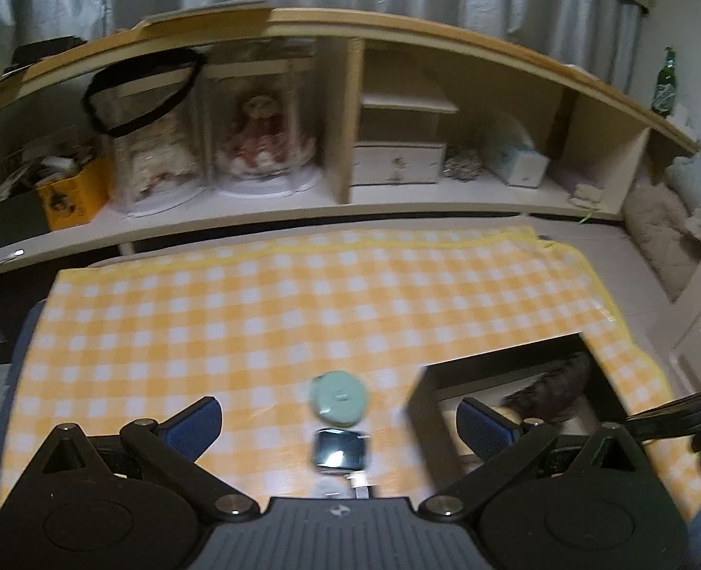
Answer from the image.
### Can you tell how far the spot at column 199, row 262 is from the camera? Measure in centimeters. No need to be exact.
40 centimeters.

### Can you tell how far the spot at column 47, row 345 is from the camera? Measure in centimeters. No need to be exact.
27 centimeters.

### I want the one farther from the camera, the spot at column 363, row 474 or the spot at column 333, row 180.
The spot at column 333, row 180.

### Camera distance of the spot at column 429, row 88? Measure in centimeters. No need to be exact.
53 centimeters.

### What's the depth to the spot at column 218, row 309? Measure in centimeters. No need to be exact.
36 centimeters.

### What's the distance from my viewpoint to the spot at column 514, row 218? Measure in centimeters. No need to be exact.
61 centimeters.

